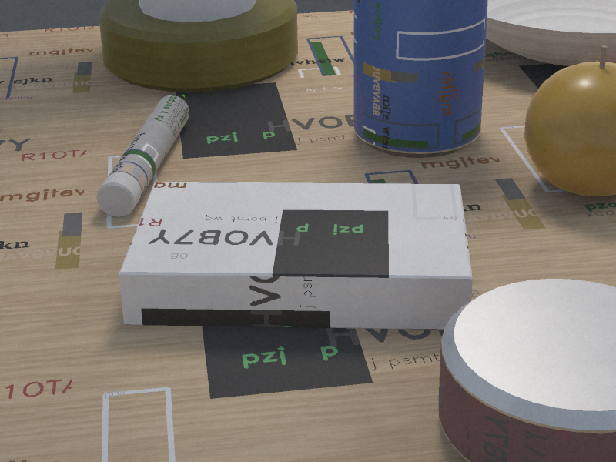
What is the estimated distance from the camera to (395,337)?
0.446 m

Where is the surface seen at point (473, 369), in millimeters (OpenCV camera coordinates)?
(52, 43, 366)

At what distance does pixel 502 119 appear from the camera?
2.067ft

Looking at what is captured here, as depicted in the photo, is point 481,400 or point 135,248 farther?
point 135,248

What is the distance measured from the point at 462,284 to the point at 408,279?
2.0 cm

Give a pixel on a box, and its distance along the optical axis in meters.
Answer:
(298, 256), 0.454 meters

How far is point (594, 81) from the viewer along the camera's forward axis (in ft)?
1.700

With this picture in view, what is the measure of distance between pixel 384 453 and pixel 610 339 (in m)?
0.083

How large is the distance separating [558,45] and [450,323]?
307 mm

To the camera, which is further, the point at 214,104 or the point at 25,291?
the point at 214,104

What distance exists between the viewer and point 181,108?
61.4cm

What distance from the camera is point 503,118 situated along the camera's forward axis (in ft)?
2.070

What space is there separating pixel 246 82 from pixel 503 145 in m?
0.161

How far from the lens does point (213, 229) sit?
0.474 metres

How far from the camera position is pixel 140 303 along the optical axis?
451mm

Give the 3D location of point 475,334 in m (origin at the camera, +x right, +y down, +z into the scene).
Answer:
(0.055, 0.034, 0.384)

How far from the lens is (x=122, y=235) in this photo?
522 millimetres

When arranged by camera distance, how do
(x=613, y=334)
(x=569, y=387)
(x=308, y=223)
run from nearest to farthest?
(x=569, y=387) < (x=613, y=334) < (x=308, y=223)
